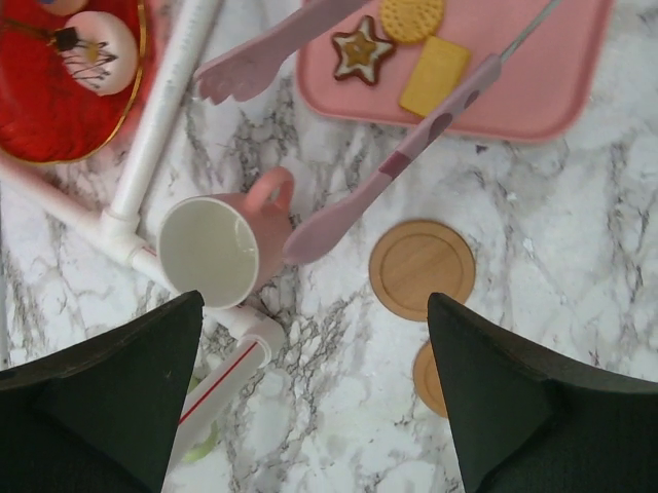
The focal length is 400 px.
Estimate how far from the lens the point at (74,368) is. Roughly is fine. approximately 3 in
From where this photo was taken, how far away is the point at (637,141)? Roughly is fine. approximately 12 in
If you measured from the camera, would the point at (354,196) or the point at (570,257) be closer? the point at (354,196)
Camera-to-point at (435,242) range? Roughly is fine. approximately 13 in
